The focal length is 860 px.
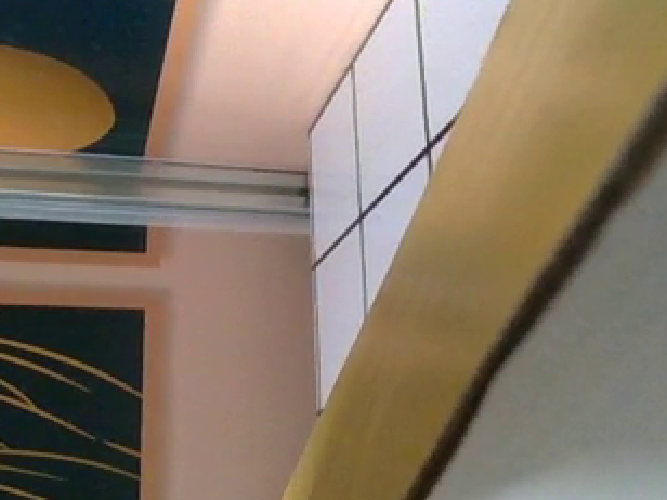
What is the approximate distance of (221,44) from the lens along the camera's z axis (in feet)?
1.64

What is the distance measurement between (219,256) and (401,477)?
619 mm

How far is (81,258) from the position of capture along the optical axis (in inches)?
25.59

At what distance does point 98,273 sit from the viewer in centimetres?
65.0

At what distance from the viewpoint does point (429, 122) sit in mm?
408

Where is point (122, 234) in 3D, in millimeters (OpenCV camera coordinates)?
(-166, -12, 664)

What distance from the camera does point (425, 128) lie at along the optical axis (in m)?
0.41

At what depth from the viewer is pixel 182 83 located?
543 mm

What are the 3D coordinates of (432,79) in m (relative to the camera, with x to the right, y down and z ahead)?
(0.046, -0.080, 0.407)

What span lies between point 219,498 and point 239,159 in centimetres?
25.6

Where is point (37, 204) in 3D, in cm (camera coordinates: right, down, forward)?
(-22.3, -3.4, 63.4)

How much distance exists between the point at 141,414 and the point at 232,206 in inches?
6.90

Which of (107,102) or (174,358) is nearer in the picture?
(107,102)

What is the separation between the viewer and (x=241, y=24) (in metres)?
0.48

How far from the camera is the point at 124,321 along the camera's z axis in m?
0.65

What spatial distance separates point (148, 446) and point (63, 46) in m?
0.29

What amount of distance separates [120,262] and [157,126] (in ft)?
0.40

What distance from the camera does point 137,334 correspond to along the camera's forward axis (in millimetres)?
644

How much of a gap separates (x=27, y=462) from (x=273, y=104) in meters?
0.31

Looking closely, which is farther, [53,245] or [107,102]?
[53,245]
